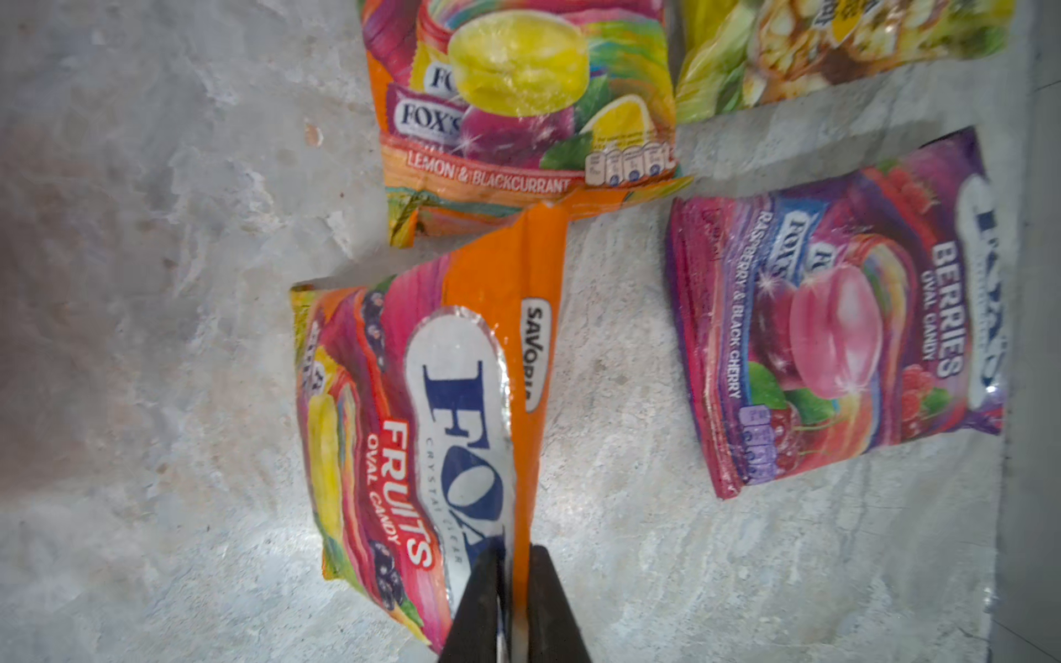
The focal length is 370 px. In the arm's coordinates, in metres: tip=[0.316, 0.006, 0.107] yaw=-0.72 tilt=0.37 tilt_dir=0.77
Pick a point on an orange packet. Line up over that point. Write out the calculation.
Orange packet: pixel (413, 413)
Where the gripper would land: (501, 444)
Offset right in the picture ≈ -0.027 m
Offset up in the picture ≈ 0.034 m
Picture right, in the arm's axes = (cos(yaw), sin(yaw)) = (cos(-0.72), sin(-0.72)) = (0.752, -0.659)
Picture up, in the arm's axes = (-sin(yaw), cos(yaw)) = (0.659, 0.752)
Move = offset right × picture right + offset up × picture up = -0.027 × (0.752, -0.659) + 0.034 × (0.659, 0.752) = (0.002, 0.043) m
Target = tip + move = (0.316, 0.006) + (0.002, 0.043) = (0.318, 0.049) m
Distance to move = √(0.002² + 0.043²) = 0.043 m
Lined up before moving (within 0.02 m)? 0.043 ≥ 0.02, so no
